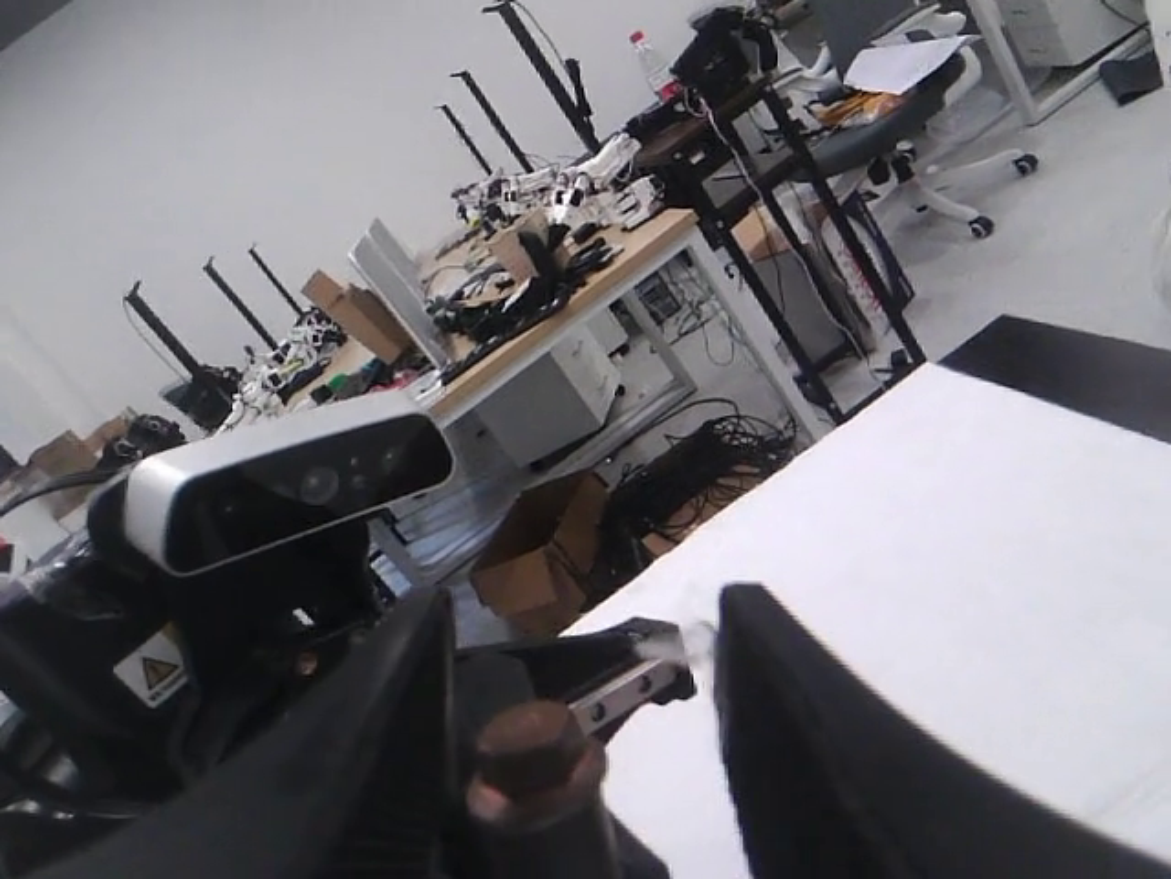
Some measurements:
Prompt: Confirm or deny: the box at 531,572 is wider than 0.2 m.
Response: Yes

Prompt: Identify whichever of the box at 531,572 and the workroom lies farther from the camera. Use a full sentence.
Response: Between the box at 531,572 and the workroom, the object deeper in the scene is the workroom.

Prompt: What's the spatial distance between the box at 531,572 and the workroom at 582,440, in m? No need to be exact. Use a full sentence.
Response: The real-world distance between the box at 531,572 and the workroom at 582,440 is approximately 1.2 m.

